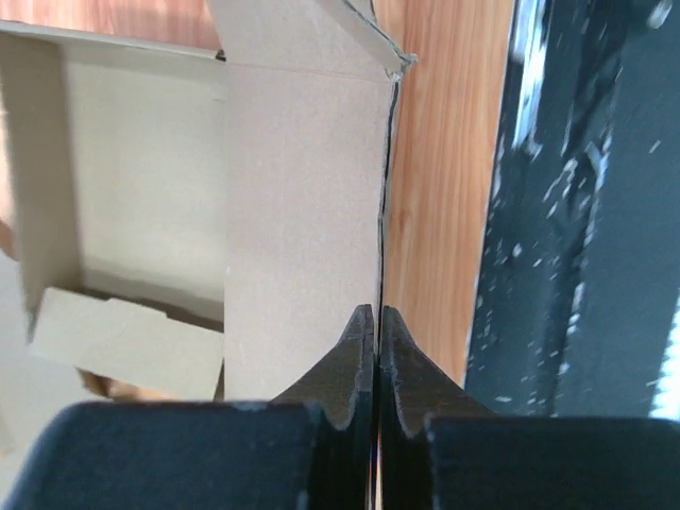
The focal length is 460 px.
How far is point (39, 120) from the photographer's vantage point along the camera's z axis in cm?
38.4

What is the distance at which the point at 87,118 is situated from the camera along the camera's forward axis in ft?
1.323

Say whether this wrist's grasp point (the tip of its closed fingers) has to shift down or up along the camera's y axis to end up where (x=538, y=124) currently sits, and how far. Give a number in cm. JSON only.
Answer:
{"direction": "up", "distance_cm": 9.8}

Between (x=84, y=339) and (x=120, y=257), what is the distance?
7.7 centimetres

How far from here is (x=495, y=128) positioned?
11.16 inches

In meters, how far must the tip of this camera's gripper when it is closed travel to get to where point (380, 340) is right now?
0.039

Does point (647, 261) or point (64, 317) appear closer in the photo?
point (647, 261)

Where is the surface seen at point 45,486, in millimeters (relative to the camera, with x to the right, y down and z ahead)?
(-19, 15, 31)

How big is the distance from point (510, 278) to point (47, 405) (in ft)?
1.987

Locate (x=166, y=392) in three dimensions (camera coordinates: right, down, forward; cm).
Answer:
(-14.0, 11.2, 38.5)

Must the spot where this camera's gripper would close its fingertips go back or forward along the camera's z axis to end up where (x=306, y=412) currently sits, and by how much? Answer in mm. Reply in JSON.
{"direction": "back", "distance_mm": 115}

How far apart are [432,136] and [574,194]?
9.8 cm

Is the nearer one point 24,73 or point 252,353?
point 252,353

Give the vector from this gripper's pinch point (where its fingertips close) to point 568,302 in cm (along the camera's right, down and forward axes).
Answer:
(13.1, 1.1, 12.6)

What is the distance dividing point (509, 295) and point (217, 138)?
0.824 ft

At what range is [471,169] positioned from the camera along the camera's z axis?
296 mm

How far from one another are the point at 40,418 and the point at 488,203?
2.091 feet

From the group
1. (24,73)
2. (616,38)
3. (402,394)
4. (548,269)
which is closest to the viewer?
(402,394)

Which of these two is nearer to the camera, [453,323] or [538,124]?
[538,124]

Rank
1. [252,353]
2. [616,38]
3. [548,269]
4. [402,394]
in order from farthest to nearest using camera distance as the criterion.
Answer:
1. [252,353]
2. [548,269]
3. [616,38]
4. [402,394]

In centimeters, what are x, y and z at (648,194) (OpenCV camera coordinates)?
(17.4, -3.4, 24.2)

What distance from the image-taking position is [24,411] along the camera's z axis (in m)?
0.645

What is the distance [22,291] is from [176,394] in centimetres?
15.8

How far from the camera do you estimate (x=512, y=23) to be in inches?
10.54

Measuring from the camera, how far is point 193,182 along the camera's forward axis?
0.391 m

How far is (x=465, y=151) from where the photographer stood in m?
0.296

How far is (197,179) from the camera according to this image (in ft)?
1.277
